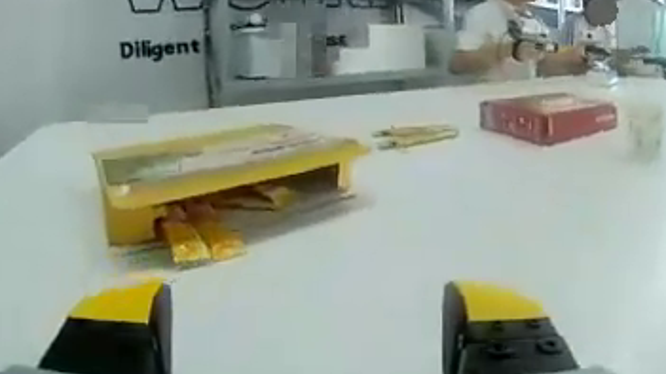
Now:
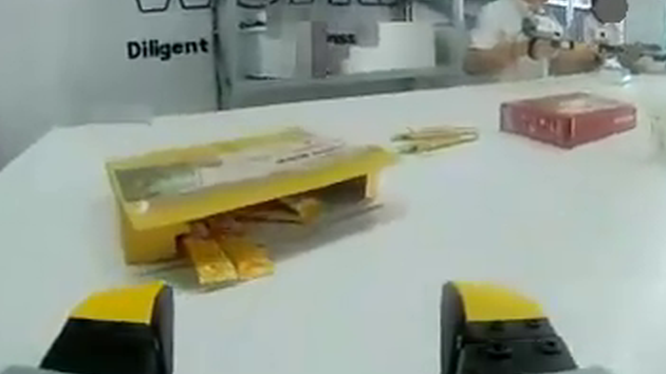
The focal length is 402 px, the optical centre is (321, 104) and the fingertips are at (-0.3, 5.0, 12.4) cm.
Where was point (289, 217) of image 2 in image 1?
[264, 205]
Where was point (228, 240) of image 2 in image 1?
[204, 225]
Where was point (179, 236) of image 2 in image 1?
[158, 219]
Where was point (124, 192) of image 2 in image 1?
[108, 179]
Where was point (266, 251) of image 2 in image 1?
[240, 235]
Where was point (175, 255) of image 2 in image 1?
[154, 237]
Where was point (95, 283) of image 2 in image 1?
[86, 275]
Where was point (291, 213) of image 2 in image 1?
[266, 201]
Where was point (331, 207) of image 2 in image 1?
[304, 197]
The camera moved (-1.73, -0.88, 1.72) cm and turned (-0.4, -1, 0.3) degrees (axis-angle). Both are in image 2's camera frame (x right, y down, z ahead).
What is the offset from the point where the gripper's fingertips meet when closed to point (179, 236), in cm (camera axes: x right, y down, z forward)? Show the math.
Match in image 1: (158, 219)
Lens distortion: large, but it mostly cancels out here
Without the rotation = (158, 219) rotated by (0.4, 1, -0.3) degrees = (167, 216)
Disparity in y = 216 - 236 = -20 px
Pixels from centre = 216 - 104 = 112 px
Depth = (focal length · move down - pixels from centre · move ahead) / disparity = (402 · (-0.88) - 112 · 1.72) / (-20) = (-353.76 - 192.64) / (-20) = -546.4 / (-20) = 27.3 cm
Right of the camera ≈ -10.6 cm
Down from the camera ≈ 9.8 cm
Offset = (right, down, depth) - fingertips = (-10.6, 9.8, 27.3) - (-0.3, 5.0, 12.4) = (-10.3, 4.8, 14.9) cm
Would the fingertips close on that exact spot? no
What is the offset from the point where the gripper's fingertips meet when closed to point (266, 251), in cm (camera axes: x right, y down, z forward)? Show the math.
Match in image 1: (240, 235)
Lens distortion: small
Without the rotation = (240, 235) rotated by (0.4, 1, -0.3) degrees = (248, 232)
Disparity in y = 232 - 251 = -19 px
Pixels from centre = 232 - 104 = 128 px
Depth = (focal length · move down - pixels from centre · move ahead) / disparity = (402 · (-0.88) - 128 · 1.72) / (-19) = (-353.76 - 220.16) / (-19) = -573.92 / (-19) = 30.2 cm
Right of the camera ≈ -4.4 cm
Down from the camera ≈ 11.7 cm
Offset = (right, down, depth) - fingertips = (-4.4, 11.7, 30.2) - (-0.3, 5.0, 12.4) = (-4.1, 6.7, 17.8) cm
Would the fingertips close on that exact spot? no
